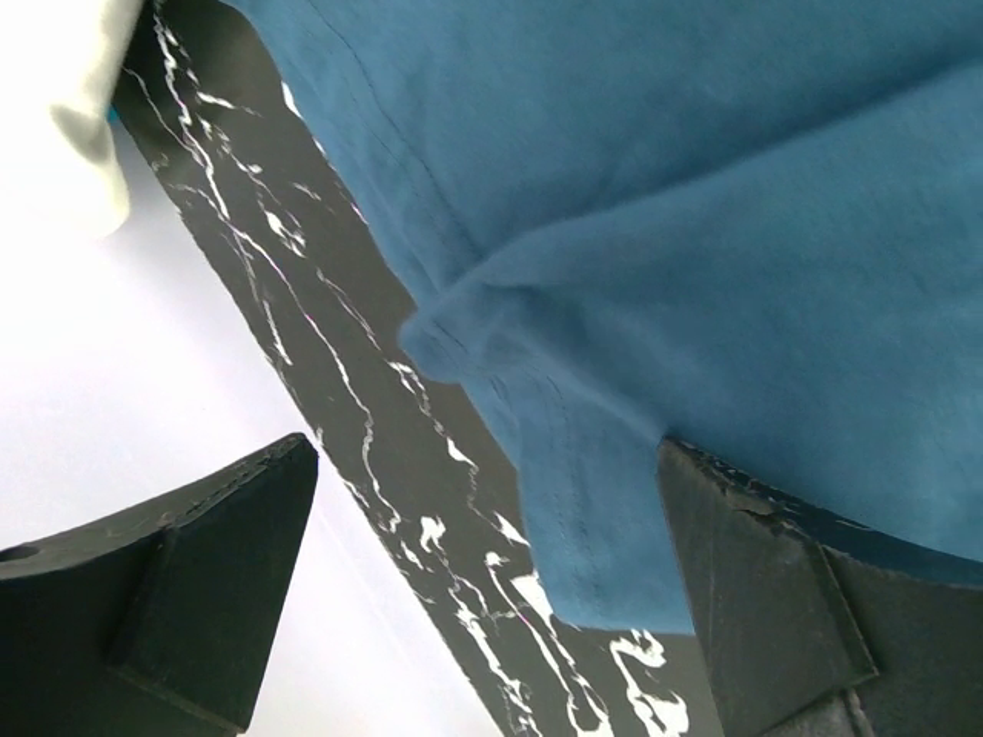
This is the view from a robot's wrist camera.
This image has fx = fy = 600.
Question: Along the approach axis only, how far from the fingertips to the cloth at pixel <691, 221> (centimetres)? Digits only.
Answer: 1.6

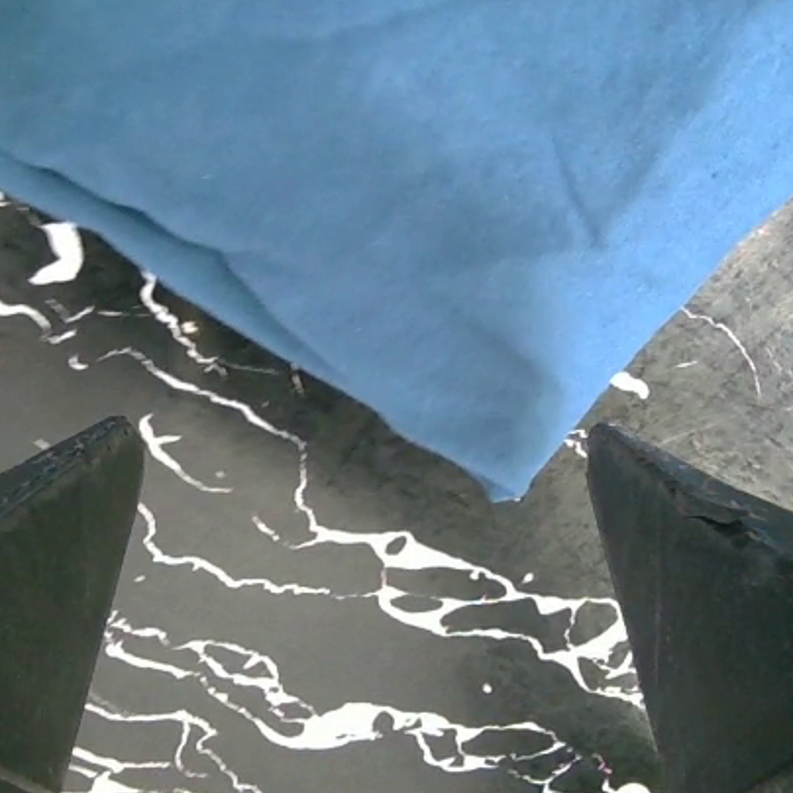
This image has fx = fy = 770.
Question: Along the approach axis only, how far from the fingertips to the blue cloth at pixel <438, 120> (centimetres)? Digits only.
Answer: 5.4

